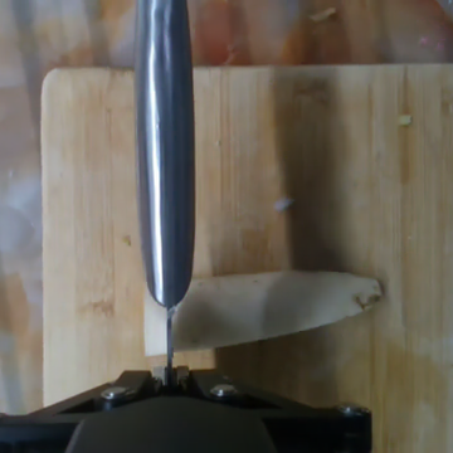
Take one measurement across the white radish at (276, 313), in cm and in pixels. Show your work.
Physical size ≈ 3.4 cm
Endpoints: (271, 272), (279, 336)
Size in pixels = √((279 − 271)² + (336 − 272)²) = 64 px
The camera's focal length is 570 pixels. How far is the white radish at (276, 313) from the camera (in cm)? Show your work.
Depth = focal length × physical size / size in pixels = 570 × 3.4 / 64 = 30.3 cm
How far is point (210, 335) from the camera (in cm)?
29.1
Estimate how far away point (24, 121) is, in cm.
32.5
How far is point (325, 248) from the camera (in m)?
0.311
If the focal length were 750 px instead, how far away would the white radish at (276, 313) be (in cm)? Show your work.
Depth = focal length × physical size / size in pixels = 750 × 3.4 / 64 = 39.8 cm
